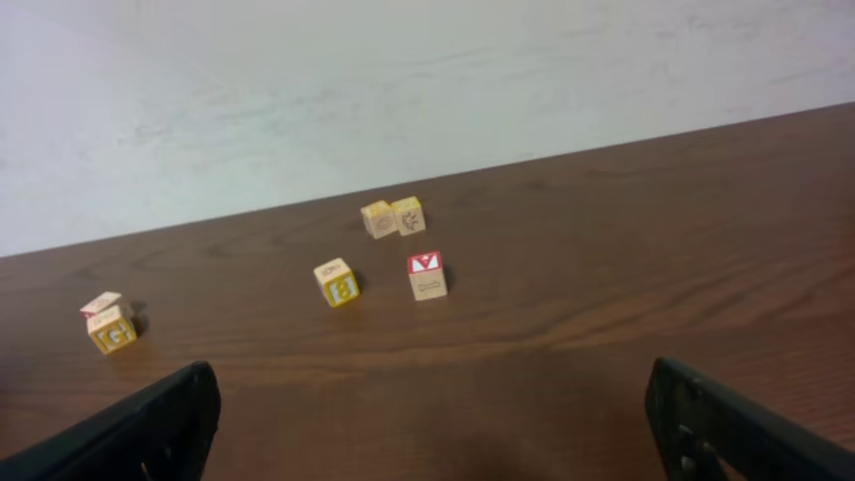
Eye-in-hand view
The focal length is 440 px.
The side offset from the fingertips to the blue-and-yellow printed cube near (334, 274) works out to 0.08 m to the left.
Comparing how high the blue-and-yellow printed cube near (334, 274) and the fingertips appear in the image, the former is higher.
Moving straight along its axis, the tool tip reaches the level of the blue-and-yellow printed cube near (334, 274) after 0.28 m.
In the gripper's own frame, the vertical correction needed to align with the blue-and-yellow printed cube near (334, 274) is 0.12 m down.
